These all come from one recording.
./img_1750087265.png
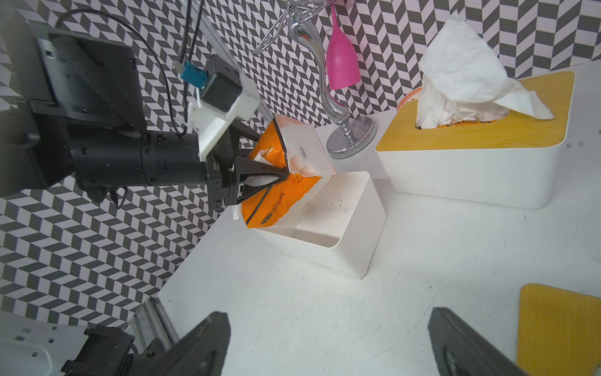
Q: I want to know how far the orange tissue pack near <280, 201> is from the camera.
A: 31.1 cm
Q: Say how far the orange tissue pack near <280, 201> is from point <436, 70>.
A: 24.4 cm
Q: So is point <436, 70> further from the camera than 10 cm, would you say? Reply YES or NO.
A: YES
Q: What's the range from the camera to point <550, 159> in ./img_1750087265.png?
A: 20.6 cm
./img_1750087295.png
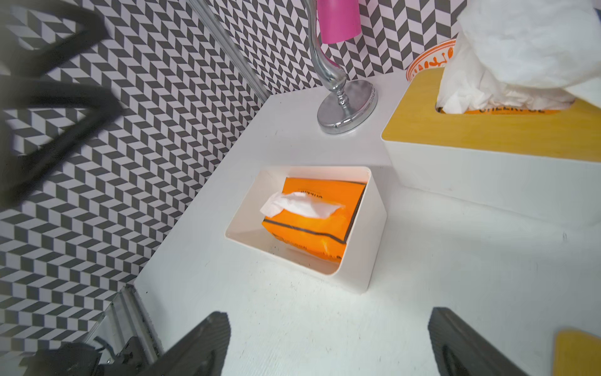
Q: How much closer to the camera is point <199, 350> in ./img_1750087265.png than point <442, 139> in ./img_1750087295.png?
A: 13.7 cm
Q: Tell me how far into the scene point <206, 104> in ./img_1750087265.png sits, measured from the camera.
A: 18.7 cm
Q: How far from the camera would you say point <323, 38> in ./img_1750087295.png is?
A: 40.4 cm
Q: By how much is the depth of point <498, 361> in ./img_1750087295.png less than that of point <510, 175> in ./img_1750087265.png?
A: 17.1 cm
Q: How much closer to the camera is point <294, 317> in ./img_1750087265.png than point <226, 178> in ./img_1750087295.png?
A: 27.8 cm
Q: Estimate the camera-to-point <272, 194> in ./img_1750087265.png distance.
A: 30.9 cm
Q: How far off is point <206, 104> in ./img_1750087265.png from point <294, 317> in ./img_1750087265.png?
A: 30.1 cm
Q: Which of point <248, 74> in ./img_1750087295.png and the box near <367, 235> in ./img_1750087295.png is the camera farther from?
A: point <248, 74> in ./img_1750087295.png
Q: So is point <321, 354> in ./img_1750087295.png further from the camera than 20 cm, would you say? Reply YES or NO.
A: YES
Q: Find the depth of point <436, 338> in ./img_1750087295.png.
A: 8.6 cm
